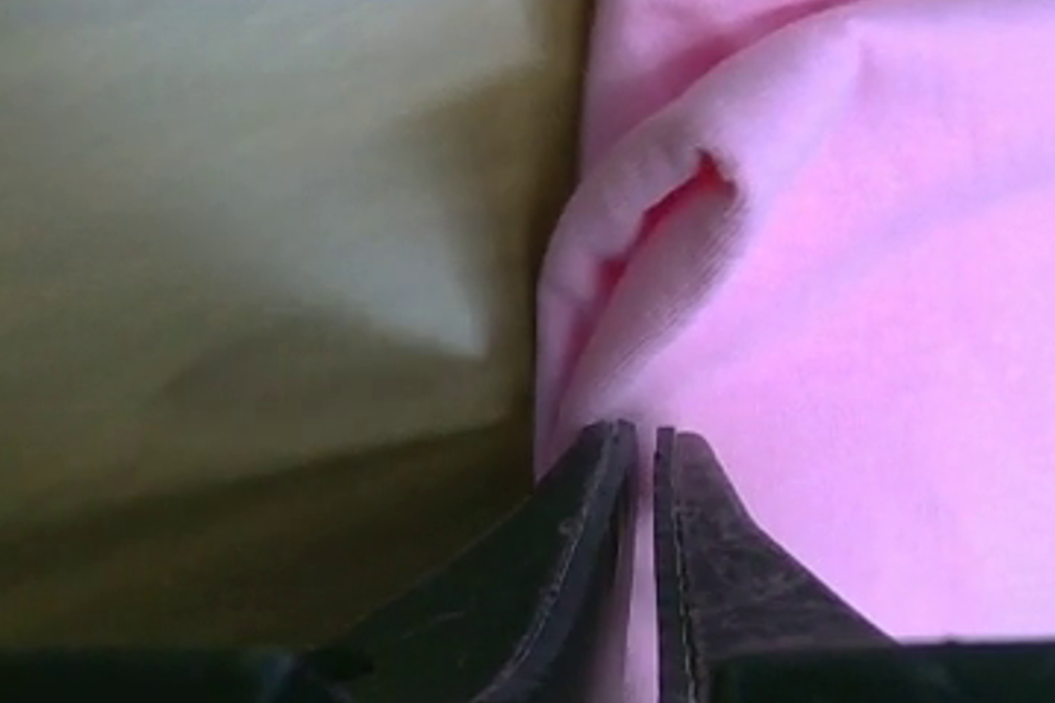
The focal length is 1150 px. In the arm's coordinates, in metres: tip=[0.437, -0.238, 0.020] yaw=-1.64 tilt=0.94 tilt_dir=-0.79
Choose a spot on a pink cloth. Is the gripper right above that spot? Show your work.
Pink cloth: at (942, 221)
Going straight down, the gripper lands at: (603, 434)
Error right in the picture ≈ 0.057 m
Error up in the picture ≈ 0.024 m
Picture right, in the arm's axes = (cos(yaw), sin(yaw)) = (cos(-1.64), sin(-1.64)) = (-0.069, -0.998)
Picture up, in the arm's axes = (-sin(yaw), cos(yaw)) = (0.998, -0.069)
Move = error right · picture right + error up · picture up = 0.057 · (-0.069, -0.998) + 0.024 · (0.998, -0.069) = (0.020, -0.059) m
Target = tip + move = (0.437, -0.238) + (0.020, -0.059) = (0.457, -0.297) m
Length of the move = √(0.020² + (-0.059)²) = 0.062 m
Lined up (within 0.02 m)? 0.062 ≥ 0.02, so no
